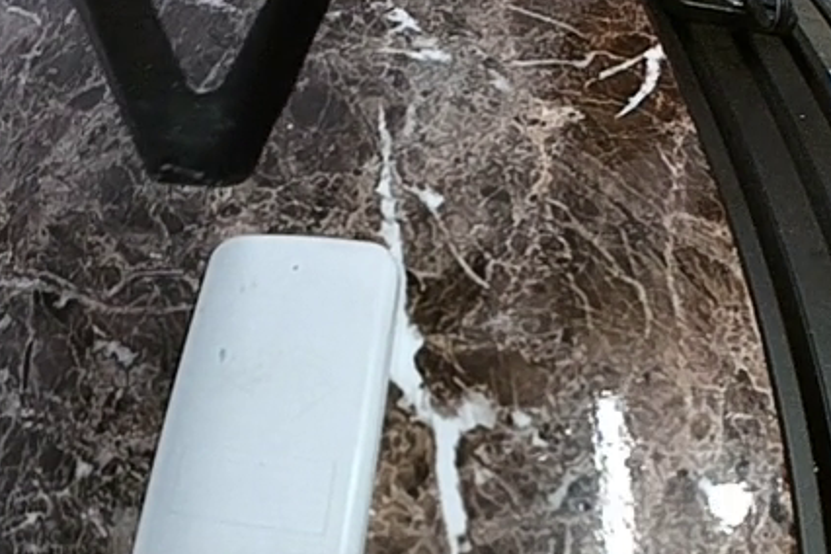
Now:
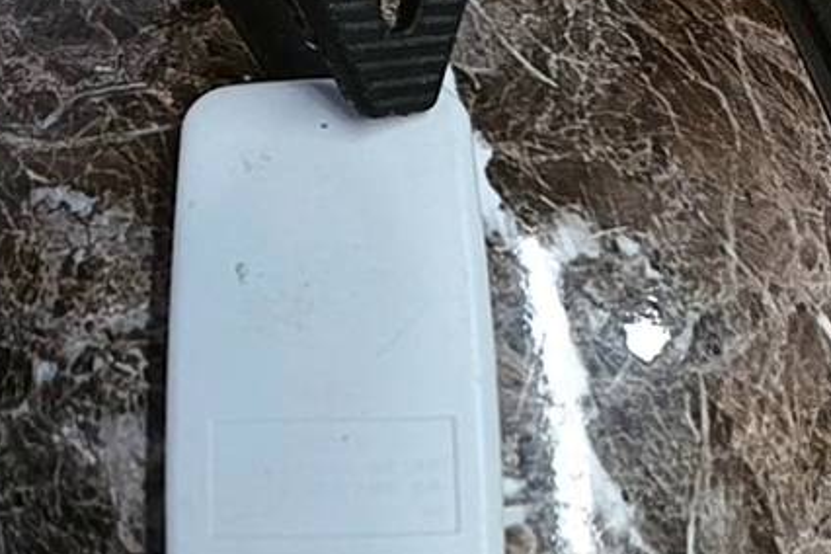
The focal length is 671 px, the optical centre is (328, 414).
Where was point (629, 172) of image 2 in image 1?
[535, 359]
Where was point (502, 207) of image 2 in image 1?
[421, 386]
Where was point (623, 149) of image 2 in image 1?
[534, 339]
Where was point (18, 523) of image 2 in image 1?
out of view
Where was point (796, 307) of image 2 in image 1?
[677, 472]
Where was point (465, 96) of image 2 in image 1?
[410, 295]
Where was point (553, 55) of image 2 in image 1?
[491, 260]
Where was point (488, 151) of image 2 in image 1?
[419, 341]
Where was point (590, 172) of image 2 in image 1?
[500, 359]
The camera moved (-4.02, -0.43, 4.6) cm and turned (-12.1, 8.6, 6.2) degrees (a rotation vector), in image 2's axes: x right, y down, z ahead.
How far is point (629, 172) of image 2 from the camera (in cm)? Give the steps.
In image 1: (535, 359)
Lens distortion: too large to triangulate
Depth by eye ≈ 13.1 cm
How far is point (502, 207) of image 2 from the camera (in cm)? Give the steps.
In image 1: (421, 386)
Lens distortion: too large to triangulate
Depth by eye ≈ 12.9 cm
